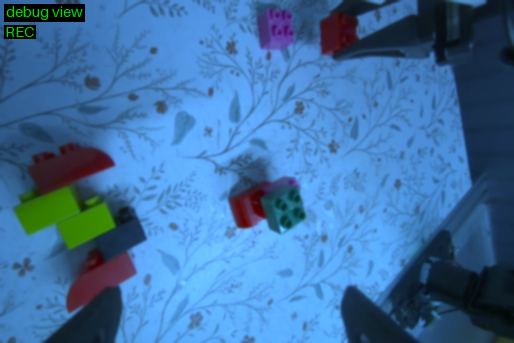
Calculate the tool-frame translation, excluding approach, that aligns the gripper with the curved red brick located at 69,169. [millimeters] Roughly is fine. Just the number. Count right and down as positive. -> -108, -17
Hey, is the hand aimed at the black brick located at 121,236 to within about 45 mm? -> no
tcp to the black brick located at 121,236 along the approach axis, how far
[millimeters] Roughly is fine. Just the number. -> 66
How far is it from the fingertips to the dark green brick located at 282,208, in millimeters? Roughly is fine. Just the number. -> 118
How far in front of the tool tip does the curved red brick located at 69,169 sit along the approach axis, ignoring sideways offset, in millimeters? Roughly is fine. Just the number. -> 75
